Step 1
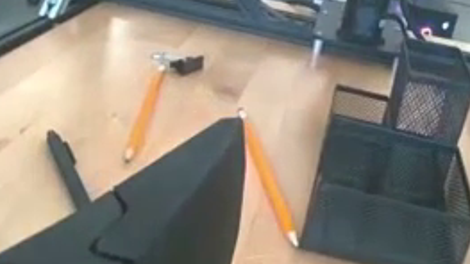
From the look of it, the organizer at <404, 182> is 48.0 cm from the camera.
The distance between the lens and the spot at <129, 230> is 7.3 cm.
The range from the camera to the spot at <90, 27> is 71.2 cm.
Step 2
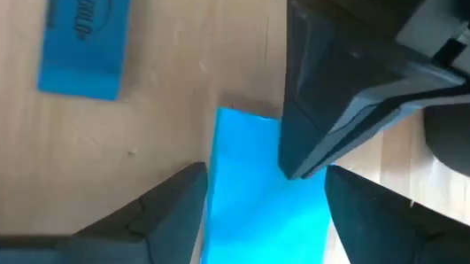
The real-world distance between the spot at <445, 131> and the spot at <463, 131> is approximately 1.5 cm.
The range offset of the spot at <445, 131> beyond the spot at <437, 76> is 15.3 cm.
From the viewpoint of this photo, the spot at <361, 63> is 8.5 cm away.
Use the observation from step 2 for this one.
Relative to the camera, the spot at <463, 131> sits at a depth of 21.7 cm.
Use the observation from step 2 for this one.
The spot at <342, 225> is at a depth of 9.2 cm.
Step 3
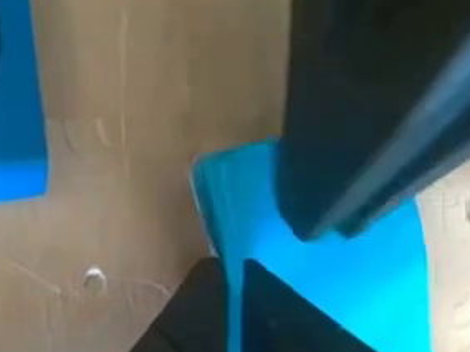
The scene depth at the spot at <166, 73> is 8.5 cm.
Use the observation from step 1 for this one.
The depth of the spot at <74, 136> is 48.9 cm.
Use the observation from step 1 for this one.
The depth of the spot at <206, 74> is 64.2 cm.
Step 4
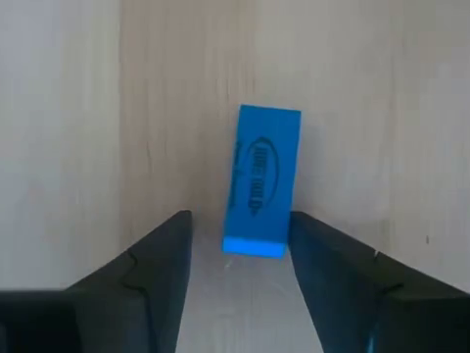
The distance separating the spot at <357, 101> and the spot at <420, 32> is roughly 2.9 cm.
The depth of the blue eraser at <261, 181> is 9.3 cm.
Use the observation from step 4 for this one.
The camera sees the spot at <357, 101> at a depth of 10.3 cm.
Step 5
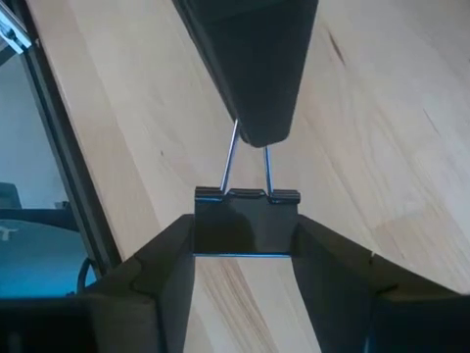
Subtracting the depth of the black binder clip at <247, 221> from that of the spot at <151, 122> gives 17.1 cm.
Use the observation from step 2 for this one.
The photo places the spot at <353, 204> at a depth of 8.4 cm.
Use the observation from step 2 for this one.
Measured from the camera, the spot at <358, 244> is 8.1 cm away.
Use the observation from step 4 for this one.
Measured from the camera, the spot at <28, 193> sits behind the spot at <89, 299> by 6.1 cm.
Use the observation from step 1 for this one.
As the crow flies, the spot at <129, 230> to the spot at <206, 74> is 57.5 cm.
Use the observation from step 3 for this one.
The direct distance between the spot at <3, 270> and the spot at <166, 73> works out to 3.9 cm.
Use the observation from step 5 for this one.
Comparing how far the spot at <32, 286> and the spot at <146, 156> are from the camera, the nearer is the spot at <146, 156>.
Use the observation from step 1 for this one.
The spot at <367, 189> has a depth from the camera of 47.6 cm.
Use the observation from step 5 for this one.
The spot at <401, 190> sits 21.0 cm from the camera.
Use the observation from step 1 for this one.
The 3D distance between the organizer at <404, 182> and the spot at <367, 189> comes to 3.4 cm.
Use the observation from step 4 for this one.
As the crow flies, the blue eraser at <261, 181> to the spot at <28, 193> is 7.6 cm.
